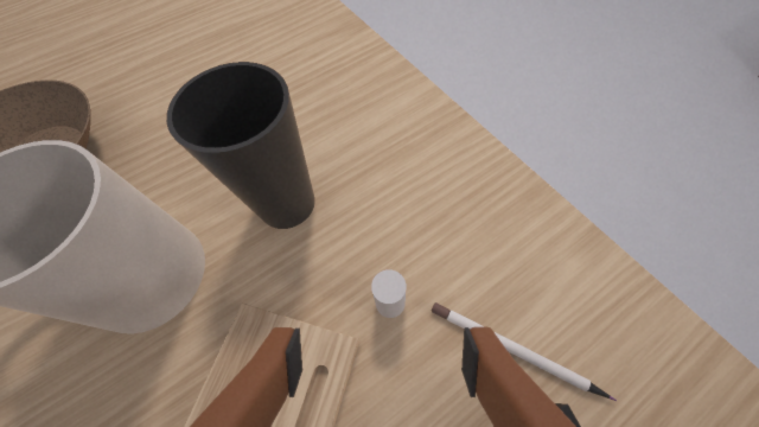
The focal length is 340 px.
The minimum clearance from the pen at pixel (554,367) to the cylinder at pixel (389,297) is 0.7 in.
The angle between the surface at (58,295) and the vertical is 0°.
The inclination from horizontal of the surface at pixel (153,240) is 90°.
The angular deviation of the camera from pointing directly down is 28°.
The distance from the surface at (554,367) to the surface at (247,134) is 10.2 in.
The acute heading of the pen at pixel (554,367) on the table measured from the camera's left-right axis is 28°.
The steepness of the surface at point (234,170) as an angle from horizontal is 85°.
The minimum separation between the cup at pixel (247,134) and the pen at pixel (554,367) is 4.8 in.
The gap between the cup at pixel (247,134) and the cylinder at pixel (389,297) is 3.3 in.
